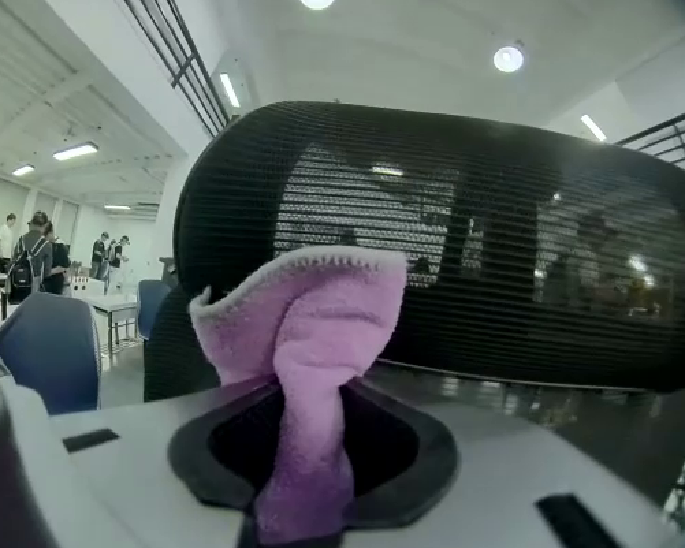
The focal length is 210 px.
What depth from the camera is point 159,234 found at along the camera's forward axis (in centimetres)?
174.5

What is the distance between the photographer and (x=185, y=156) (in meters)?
1.812

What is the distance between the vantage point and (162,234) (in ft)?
5.761

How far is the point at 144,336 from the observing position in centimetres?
97.5

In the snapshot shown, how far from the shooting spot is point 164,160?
2.091 meters

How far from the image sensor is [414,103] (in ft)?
12.908

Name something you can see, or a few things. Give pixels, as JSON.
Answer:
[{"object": "pink cloth", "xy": [305, 339]}]

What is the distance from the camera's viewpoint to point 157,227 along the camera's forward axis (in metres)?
1.738

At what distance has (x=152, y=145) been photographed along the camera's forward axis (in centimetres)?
177.0

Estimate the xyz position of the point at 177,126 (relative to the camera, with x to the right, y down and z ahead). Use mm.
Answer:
(-1658, -1552, 1465)

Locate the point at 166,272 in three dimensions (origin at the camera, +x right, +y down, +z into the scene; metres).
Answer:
(-1.536, -0.020, 1.438)
